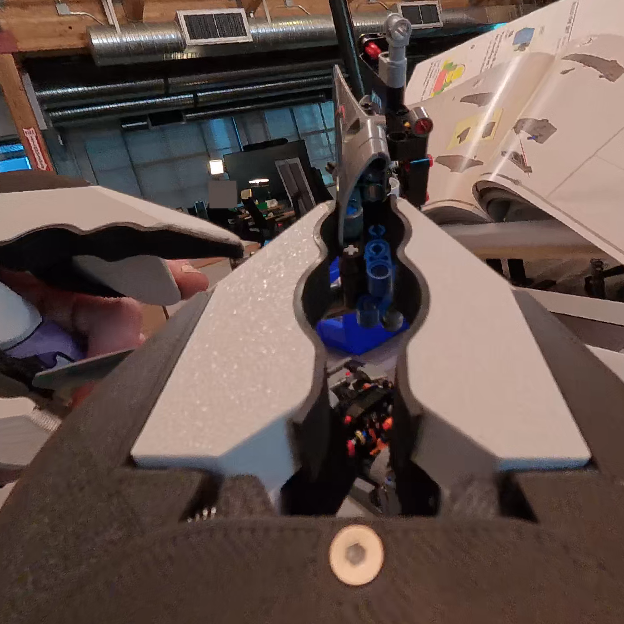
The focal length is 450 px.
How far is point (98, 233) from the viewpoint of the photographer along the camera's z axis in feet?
0.50

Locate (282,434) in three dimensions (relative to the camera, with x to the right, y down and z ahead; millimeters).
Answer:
(-4, 18, 73)

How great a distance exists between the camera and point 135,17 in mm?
4499

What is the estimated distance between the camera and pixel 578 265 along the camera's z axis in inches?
102.04

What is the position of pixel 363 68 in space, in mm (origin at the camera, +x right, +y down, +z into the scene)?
(21, -97, 162)

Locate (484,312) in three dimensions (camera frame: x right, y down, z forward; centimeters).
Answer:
(3.5, -0.1, 8.6)

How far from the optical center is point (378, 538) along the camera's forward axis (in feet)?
0.18

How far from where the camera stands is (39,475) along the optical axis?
0.07 m

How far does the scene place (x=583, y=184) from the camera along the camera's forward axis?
262 mm

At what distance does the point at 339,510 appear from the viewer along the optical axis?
377 mm

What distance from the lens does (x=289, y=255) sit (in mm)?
104

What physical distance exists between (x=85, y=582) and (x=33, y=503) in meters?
0.02

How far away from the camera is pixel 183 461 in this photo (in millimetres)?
69
